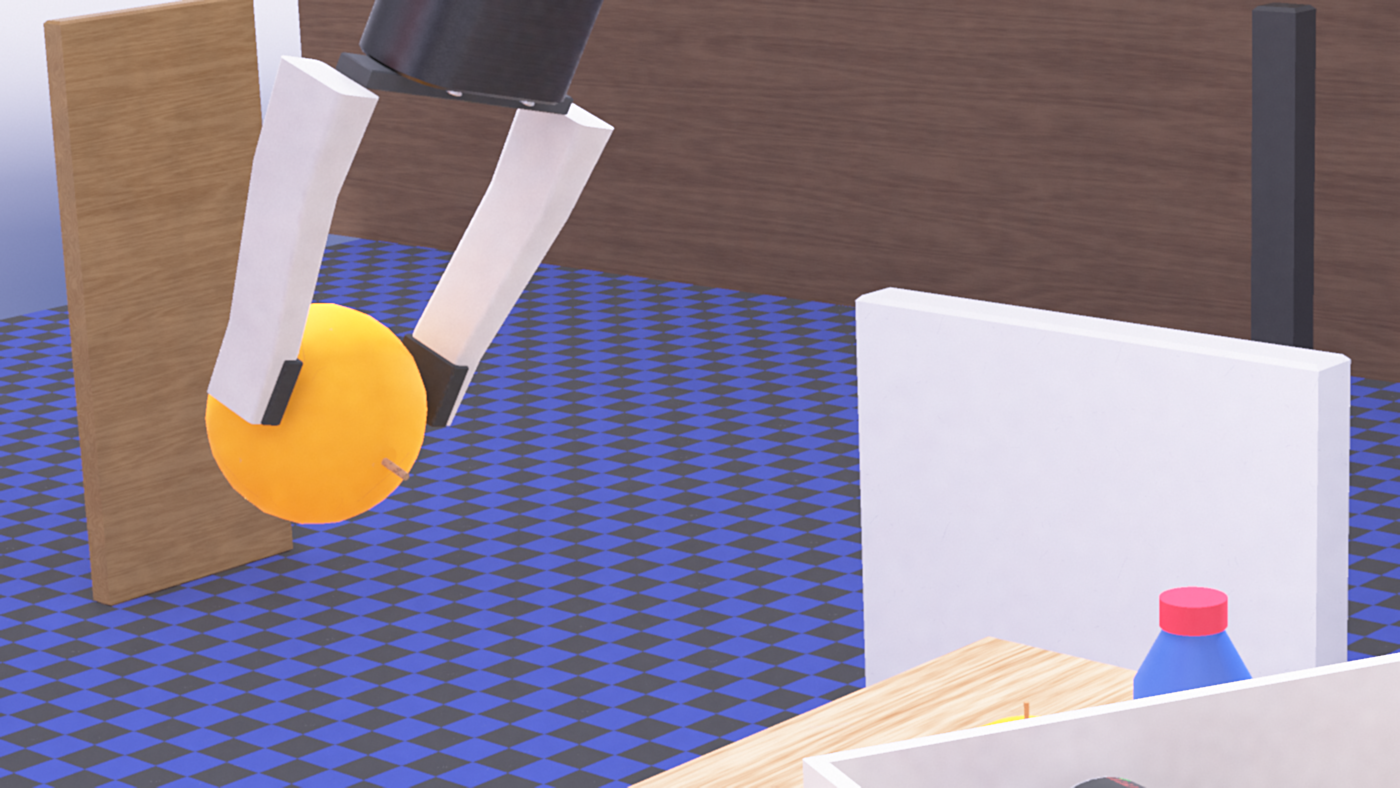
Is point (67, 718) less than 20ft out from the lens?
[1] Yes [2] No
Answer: 1
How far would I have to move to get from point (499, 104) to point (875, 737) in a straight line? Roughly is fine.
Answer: 2ft.
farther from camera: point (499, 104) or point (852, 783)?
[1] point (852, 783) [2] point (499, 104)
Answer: 1
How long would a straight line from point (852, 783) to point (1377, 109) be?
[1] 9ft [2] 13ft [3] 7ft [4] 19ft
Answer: 2
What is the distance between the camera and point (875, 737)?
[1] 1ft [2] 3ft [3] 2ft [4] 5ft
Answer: 4
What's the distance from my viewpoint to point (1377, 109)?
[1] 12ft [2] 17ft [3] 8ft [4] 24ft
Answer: 2
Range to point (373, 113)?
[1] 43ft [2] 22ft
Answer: 2
